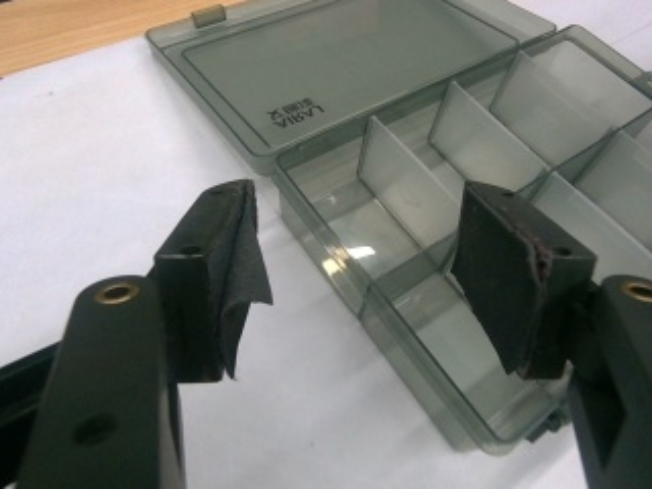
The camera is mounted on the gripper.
i need the depth for pixel (x=481, y=212)
Roughly is fine.
10cm
I need to know if pixel (x=430, y=109) is closer than 60cm to the camera.
yes
Compute the norm of the vector from pixel (x=487, y=68) to pixel (x=398, y=324). Roughly is fine.
15cm
Estimate the camera's range to pixel (x=398, y=324). Roughly is fine.
15cm
Measure how far pixel (x=375, y=117) and pixel (x=430, y=109) are from each other. Roughly is fine.
6cm
